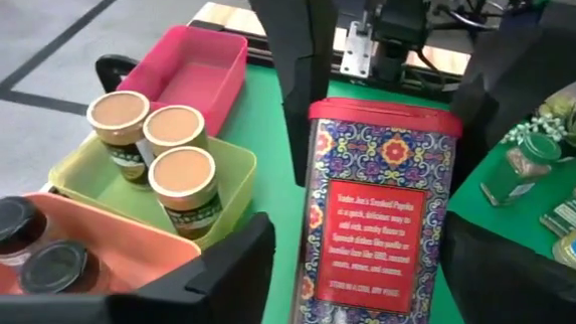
Input: State which side of the image the orange tray near [121, 256] should be moved toward to align with the gripper.
Output: right
Input: Gripper needs clearance from the yellow tray near [236, 169]. Right or left?
Output: right
Input: If the gripper travels 60 centimetres the way it's pointing, do its fingertips stop short of the point level with the yellow tray near [236, 169]? Answer yes or no.
Output: no
